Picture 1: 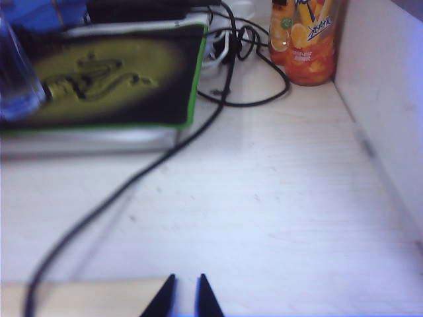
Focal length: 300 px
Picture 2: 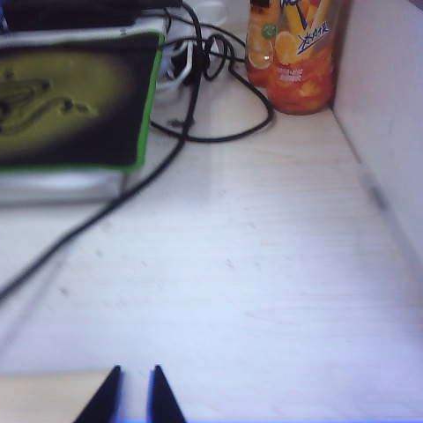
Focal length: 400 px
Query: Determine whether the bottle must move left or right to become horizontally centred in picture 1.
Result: left
